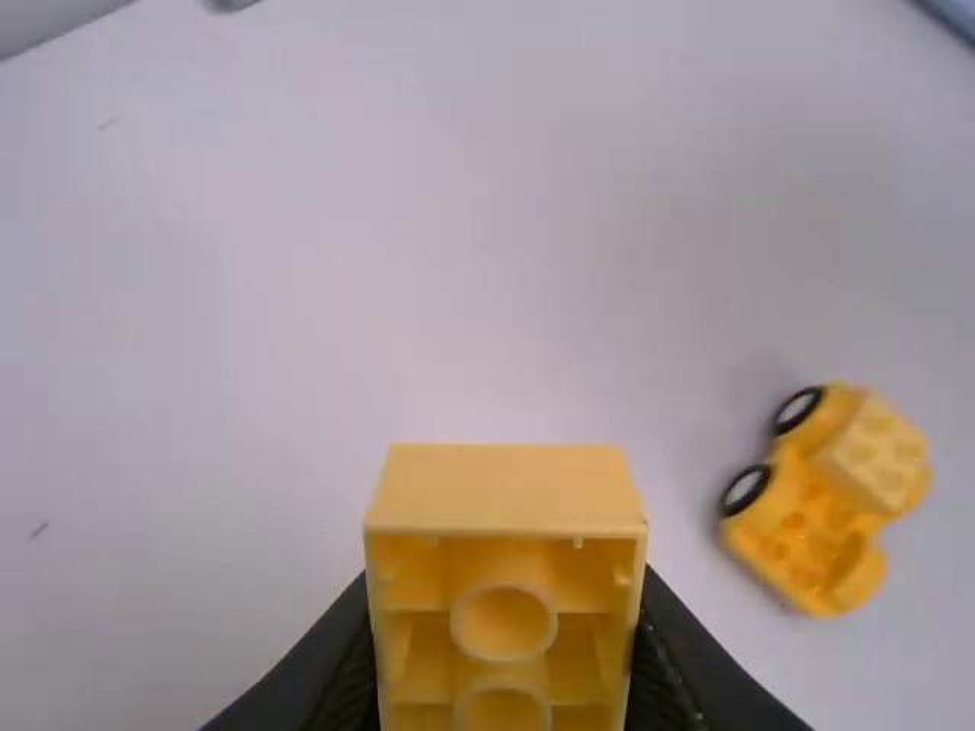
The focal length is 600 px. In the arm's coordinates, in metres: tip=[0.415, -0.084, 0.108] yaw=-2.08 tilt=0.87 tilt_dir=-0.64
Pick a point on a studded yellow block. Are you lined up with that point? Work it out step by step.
Studded yellow block: at (876, 456)
Going straight down, the gripper lands at: (503, 587)
Gap right in the picture ≈ 0.165 m
Gap up in the picture ≈ 0.055 m
Picture right, in the arm's axes = (cos(yaw), sin(yaw)) = (cos(-2.08), sin(-2.08)) = (-0.487, -0.873)
Picture up, in the arm's axes = (-sin(yaw), cos(yaw)) = (0.873, -0.487)
Move = gap right × picture right + gap up × picture up = 0.165 × (-0.487, -0.873) + 0.055 × (0.873, -0.487) = (-0.032, -0.171) m
New position = tip + move = (0.415, -0.084) + (-0.032, -0.171) = (0.383, -0.255) m
Length of the move = √((-0.032)² + (-0.171)²) = 0.174 m
Lined up (within 0.02 m)? 0.174 ≥ 0.02, so no
